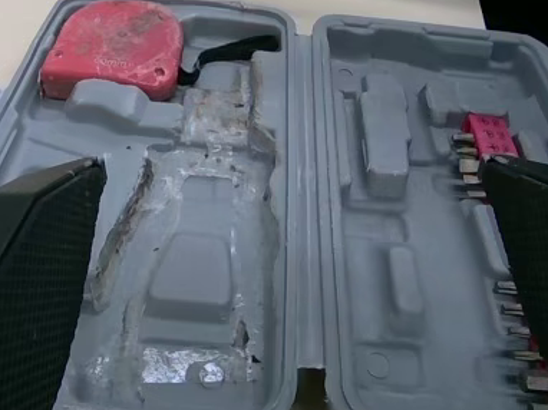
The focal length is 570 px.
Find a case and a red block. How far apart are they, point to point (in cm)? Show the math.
Case: pixel (289, 227), depth: about 19.3 cm
Red block: pixel (126, 42), depth: about 25.8 cm
Offset in the image plane: about 10.1 cm
Depth offset = 25.8 - 19.3 = 6.5 cm
Distance = sqrt(offset in the image plane^2 + depth offset^2) = sqrt(10.1^2 + 6.5^2) = 12.0 cm
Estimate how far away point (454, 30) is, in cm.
27.6
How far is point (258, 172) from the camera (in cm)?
22.7
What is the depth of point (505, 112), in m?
0.244
